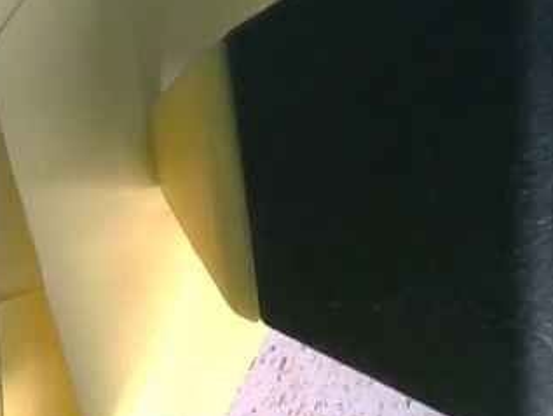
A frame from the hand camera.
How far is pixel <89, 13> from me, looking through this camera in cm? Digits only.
10.7
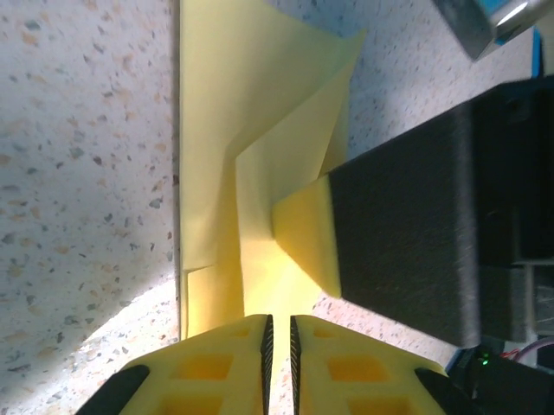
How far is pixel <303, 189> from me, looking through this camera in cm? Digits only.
9.9
